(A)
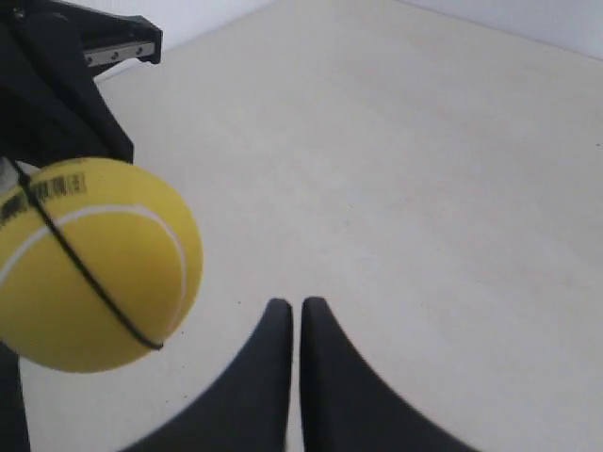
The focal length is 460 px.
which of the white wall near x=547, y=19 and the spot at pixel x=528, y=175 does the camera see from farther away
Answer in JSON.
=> {"estimate": "white wall near x=547, y=19"}
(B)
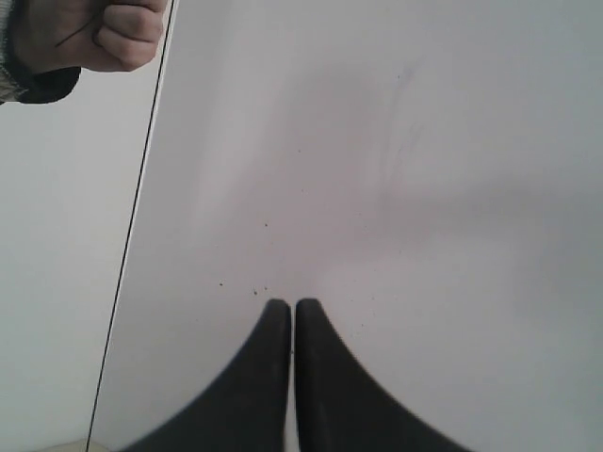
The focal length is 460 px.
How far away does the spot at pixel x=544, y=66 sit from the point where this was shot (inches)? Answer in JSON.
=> {"estimate_in": 31}
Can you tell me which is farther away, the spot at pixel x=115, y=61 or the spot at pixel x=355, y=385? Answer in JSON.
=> {"estimate": "spot at pixel x=115, y=61"}
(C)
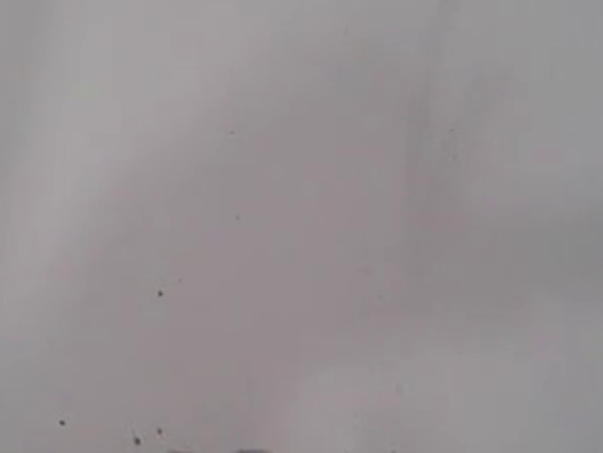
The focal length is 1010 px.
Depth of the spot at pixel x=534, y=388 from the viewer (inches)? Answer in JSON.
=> {"estimate_in": 32}
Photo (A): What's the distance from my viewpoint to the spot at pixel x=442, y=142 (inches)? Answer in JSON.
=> {"estimate_in": 20}
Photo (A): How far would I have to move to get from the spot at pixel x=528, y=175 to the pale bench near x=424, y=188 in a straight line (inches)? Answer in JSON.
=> {"estimate_in": 4}
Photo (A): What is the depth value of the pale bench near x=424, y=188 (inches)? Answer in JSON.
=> {"estimate_in": 18}
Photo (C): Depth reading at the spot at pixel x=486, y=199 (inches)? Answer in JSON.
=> {"estimate_in": 34}
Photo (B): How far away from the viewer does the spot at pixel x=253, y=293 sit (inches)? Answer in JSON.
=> {"estimate_in": 38}
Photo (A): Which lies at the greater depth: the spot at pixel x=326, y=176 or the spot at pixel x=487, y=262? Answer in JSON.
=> {"estimate": "spot at pixel x=326, y=176"}
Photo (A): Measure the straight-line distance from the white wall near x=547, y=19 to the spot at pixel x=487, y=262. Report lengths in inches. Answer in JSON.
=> {"estimate_in": 16}
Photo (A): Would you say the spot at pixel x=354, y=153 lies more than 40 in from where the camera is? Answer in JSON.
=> {"estimate": false}
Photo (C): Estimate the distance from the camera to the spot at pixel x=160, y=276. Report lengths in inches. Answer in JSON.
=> {"estimate_in": 39}
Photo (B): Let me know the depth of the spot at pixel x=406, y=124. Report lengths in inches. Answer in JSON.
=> {"estimate_in": 35}
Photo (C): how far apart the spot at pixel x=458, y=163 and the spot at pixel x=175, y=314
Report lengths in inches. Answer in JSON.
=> {"estimate_in": 12}
